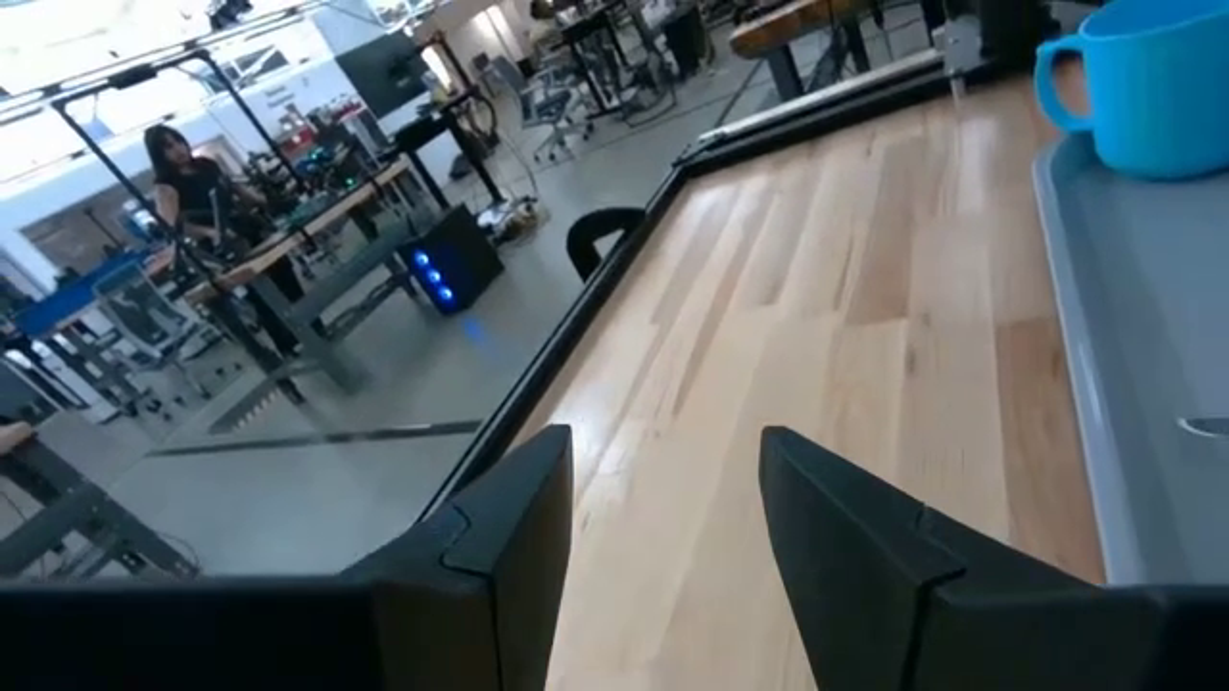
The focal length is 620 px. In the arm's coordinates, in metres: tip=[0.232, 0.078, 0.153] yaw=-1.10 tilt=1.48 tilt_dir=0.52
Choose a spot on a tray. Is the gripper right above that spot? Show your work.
Tray: pixel (1133, 329)
Spot straight below the gripper: below the picture
Gap right in the picture ≈ 0.179 m
Gap up in the picture ≈ 0.169 m
Picture right, in the arm's axes = (cos(yaw), sin(yaw)) = (cos(-1.10), sin(-1.10)) = (0.454, -0.891)
Picture up, in the arm's axes = (-sin(yaw), cos(yaw)) = (0.891, 0.454)
Move = gap right * picture right + gap up * picture up = 0.179 * (0.454, -0.891) + 0.169 * (0.891, 0.454) = (0.232, -0.083) m
New position = tip + move = (0.232, 0.078) + (0.232, -0.083) = (0.464, -0.005) m
Distance to move = sqrt(0.232^2 + (-0.083)^2) = 0.246 m
Lined up (within 0.02 m)? 0.246 >= 0.02, so no
